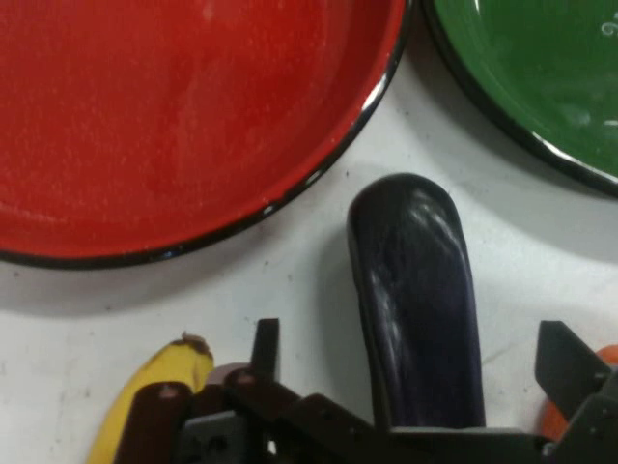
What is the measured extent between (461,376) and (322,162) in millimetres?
85

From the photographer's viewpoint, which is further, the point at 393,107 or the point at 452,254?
the point at 393,107

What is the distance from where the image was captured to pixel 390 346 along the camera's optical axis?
185 millimetres

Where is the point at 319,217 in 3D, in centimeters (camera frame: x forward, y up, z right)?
(23.9, 0.5, 0.4)

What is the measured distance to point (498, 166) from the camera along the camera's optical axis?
0.241 metres

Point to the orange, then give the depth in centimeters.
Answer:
(552, 420), 21.0 centimeters

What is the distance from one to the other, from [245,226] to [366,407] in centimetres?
8.2

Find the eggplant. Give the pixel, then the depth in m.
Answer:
[416,281], 0.190 m

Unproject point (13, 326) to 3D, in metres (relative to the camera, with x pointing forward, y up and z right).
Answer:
(0.233, -0.038, -0.117)

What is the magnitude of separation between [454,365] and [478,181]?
8.8 centimetres

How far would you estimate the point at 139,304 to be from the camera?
0.765ft

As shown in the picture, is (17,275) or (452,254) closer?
(452,254)

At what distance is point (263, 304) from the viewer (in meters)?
0.231

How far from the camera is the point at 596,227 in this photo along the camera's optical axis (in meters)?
0.233

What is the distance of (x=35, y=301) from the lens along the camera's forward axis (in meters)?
0.235

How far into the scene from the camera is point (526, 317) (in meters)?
0.226

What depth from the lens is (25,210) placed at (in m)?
0.238
